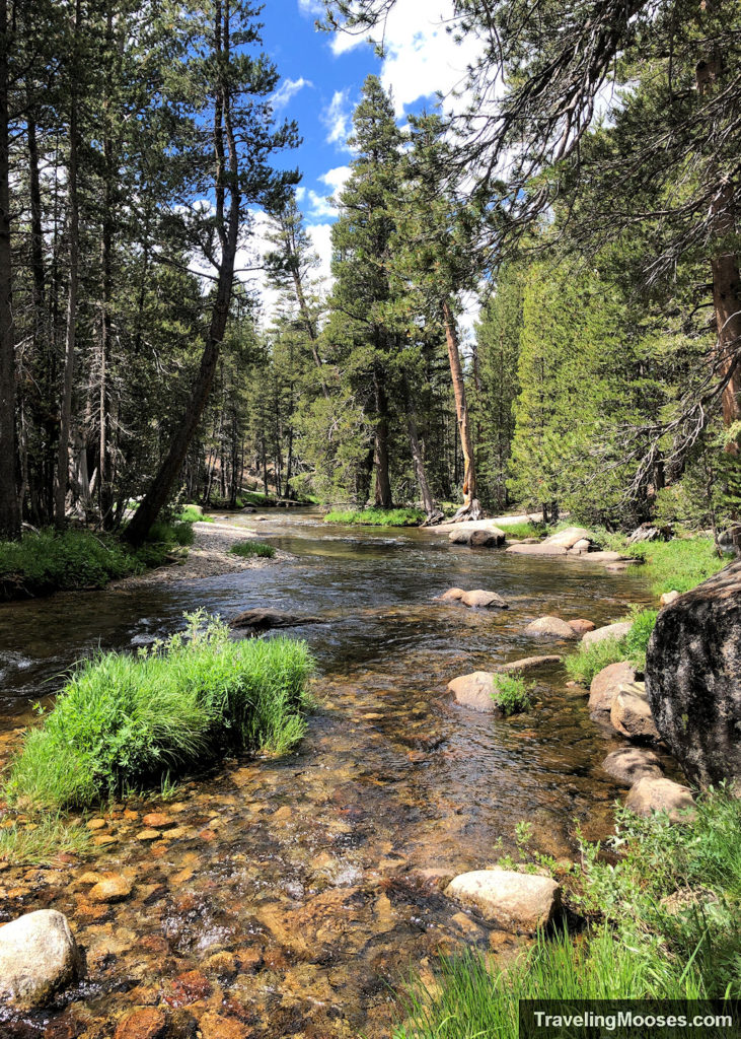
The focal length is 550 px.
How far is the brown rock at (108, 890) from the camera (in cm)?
295.7
